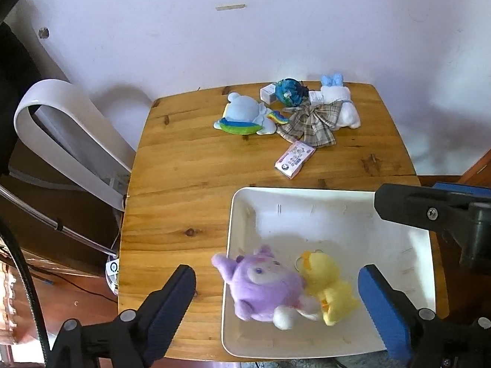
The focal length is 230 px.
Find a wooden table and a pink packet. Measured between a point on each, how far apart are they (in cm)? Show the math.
Wooden table: pixel (184, 166), depth ~ 43.6 cm
Pink packet: pixel (295, 160), depth ~ 42.7 cm
Offset across the image ~ 22.4 cm
Depth offset = 43.6 - 42.7 = 0.9 cm
Total distance = sqrt(offset across the image**2 + depth offset**2) = sqrt(22.4**2 + 0.9**2) = 22.4 cm
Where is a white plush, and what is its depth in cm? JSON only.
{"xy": [345, 109], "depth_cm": 44.4}
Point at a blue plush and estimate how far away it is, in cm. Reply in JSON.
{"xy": [244, 115], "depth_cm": 42.9}
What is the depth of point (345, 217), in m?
0.39
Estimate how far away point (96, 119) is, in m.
0.35
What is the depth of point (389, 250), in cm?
36.6
